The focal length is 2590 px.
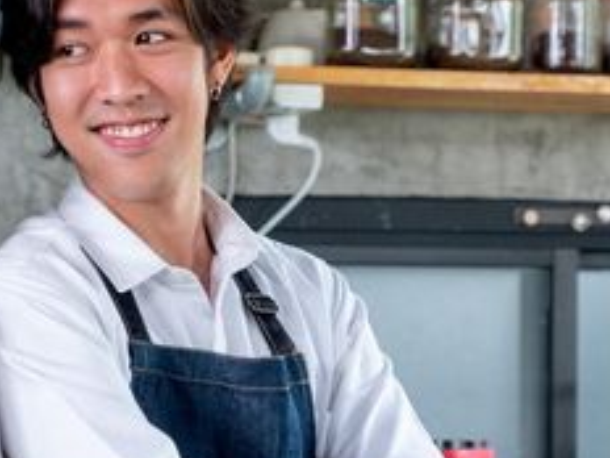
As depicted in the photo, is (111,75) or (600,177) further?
(600,177)

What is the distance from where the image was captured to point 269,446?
2150 mm

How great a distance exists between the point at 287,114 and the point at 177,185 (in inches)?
82.4

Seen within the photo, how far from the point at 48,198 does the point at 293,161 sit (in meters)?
0.42

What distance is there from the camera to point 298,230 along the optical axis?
14.5 feet

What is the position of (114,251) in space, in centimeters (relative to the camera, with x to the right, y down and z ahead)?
(-16, 2, 214)

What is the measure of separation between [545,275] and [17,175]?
94 centimetres

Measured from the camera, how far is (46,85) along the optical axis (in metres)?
2.17

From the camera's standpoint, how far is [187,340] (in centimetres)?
216

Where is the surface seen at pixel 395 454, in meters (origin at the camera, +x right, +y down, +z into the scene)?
(0.08, 0.19, 2.22)

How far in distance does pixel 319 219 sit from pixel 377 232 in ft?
0.35

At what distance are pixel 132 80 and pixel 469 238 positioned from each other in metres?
2.40

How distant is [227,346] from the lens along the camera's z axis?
217 cm

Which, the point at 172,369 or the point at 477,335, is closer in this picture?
the point at 172,369

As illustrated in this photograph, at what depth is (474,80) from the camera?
13.8 ft

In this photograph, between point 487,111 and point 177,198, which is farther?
point 487,111

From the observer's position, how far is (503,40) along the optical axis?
4271 mm

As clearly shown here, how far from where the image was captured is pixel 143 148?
2.15 m

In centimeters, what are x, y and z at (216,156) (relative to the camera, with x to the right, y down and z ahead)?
(-15, -12, 440)

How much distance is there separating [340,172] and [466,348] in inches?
14.8

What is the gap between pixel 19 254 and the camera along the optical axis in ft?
6.93
